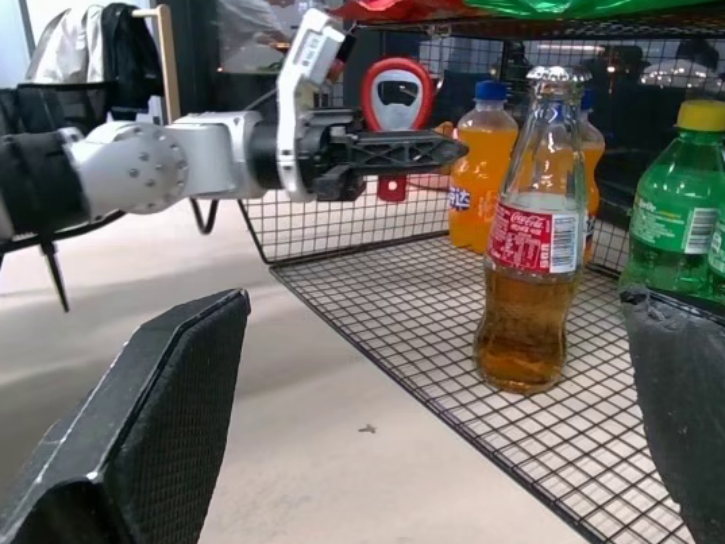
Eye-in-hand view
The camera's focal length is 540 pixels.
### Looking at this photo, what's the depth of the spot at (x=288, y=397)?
Approximately 30.1 centimeters

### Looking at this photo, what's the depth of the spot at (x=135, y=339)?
Approximately 7.8 centimeters

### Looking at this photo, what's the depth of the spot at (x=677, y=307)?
Approximately 8.2 centimeters

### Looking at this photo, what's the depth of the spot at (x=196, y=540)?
Approximately 7.5 centimeters

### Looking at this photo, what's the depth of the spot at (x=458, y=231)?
Approximately 50.5 centimeters

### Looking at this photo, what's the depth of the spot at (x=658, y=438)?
Approximately 8.4 centimeters

